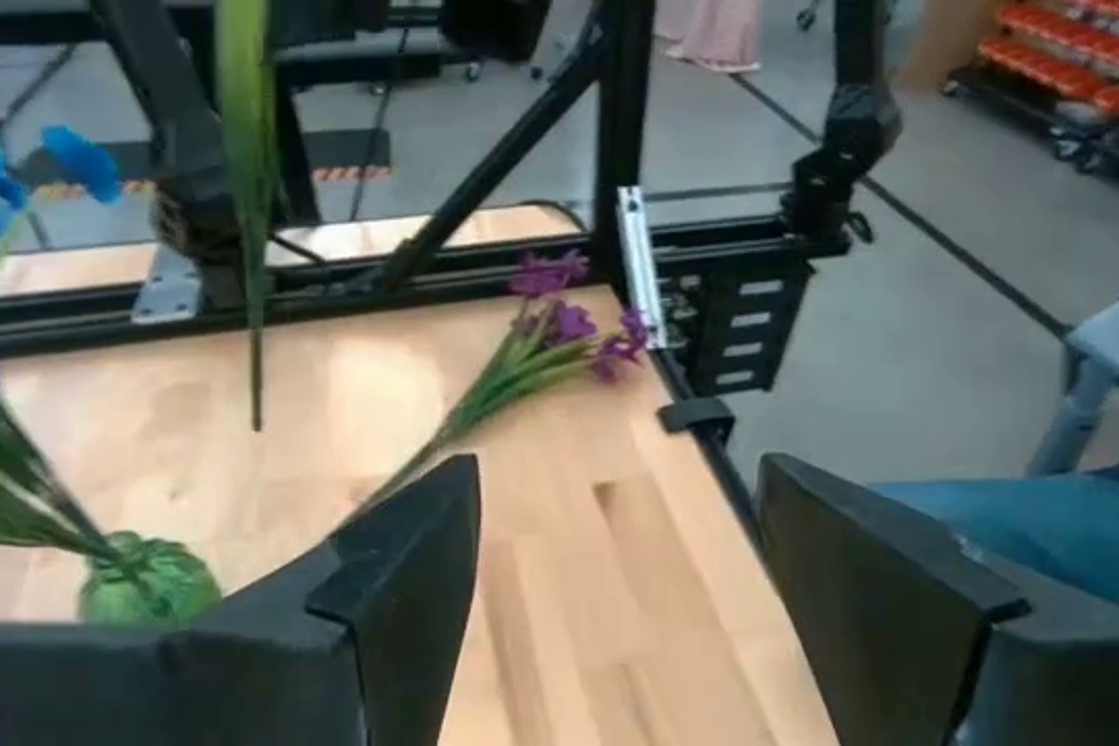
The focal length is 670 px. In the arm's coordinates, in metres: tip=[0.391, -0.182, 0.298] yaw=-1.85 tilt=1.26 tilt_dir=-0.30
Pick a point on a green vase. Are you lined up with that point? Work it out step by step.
Green vase: pixel (150, 589)
Spot straight below the gripper: below the picture
Gap right in the picture ~ -0.223 m
Gap up in the picture ~ 0.142 m
Picture right, in the arm's axes = (cos(yaw), sin(yaw)) = (cos(-1.85), sin(-1.85)) = (-0.276, -0.961)
Picture up, in the arm's axes = (-sin(yaw), cos(yaw)) = (0.961, -0.276)
Move = gap right * picture right + gap up * picture up = -0.223 * (-0.276, -0.961) + 0.142 * (0.961, -0.276) = (0.198, 0.175) m
New position = tip + move = (0.391, -0.182) + (0.198, 0.175) = (0.589, -0.007) m
Distance to move = sqrt(0.198**2 + 0.175**2) = 0.264 m
Lined up (within 0.02 m)? 0.264 >= 0.02, so no
